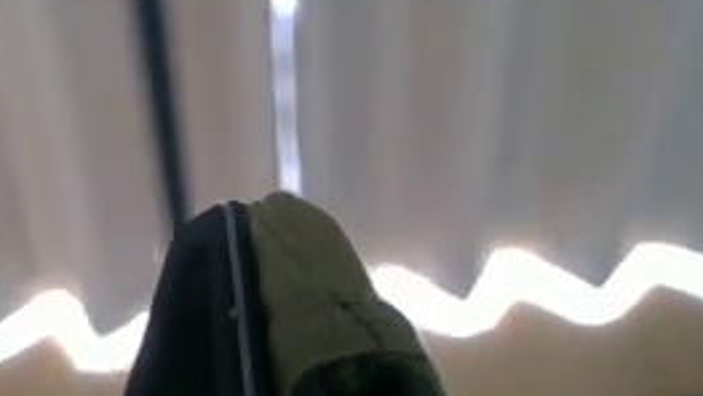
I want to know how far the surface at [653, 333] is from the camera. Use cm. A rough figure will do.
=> 112
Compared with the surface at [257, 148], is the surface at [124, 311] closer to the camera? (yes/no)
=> no
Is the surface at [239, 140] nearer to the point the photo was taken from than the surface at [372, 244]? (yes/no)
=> yes
